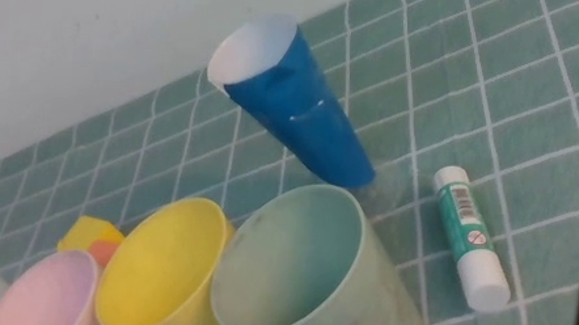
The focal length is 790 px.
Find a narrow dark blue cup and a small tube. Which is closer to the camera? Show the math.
Narrow dark blue cup: pixel (263, 66), depth ≈ 40.9 cm
Small tube: pixel (482, 275), depth ≈ 35.6 cm
Comparison: 35.6 < 40.9
Answer: small tube
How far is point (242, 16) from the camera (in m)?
0.651
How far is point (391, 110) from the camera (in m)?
0.502
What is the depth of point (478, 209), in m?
0.395
